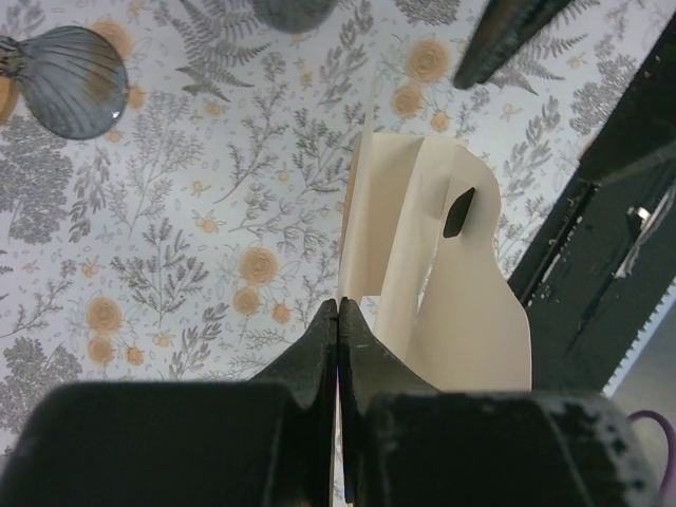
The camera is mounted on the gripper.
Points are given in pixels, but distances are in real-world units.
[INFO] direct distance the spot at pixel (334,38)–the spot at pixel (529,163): 22.5 cm
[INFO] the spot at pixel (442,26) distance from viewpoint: 39.0 cm
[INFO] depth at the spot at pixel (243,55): 40.2 cm
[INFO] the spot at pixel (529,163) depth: 40.4 cm
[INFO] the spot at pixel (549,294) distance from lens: 42.0 cm
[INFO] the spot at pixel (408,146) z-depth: 19.3 cm
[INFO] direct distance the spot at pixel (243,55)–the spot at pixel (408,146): 28.4 cm
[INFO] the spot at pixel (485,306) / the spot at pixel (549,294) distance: 28.7 cm
